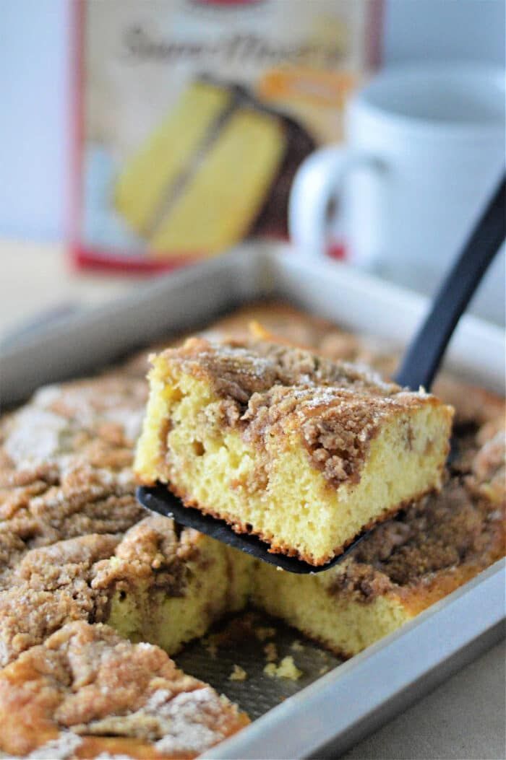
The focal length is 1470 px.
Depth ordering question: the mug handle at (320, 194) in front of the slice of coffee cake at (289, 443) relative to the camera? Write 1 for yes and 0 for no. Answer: 0
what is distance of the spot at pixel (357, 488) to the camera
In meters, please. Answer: about 0.436 m
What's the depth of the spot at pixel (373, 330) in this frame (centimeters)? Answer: about 59.8 cm
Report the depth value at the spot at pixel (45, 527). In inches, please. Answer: about 18.3 in
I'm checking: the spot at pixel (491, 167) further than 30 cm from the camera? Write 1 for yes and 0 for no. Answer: 1
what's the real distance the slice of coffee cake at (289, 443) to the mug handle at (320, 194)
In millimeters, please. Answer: about 221 mm
